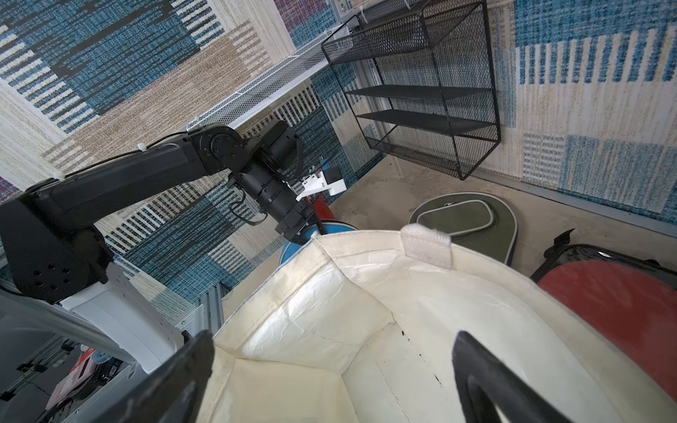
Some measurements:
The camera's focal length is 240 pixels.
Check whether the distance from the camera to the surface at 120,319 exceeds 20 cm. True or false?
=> True
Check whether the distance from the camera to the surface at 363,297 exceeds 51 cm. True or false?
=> False
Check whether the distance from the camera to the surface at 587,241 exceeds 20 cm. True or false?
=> True
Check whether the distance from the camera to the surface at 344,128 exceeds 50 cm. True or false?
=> True
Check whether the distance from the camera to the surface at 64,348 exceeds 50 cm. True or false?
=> True
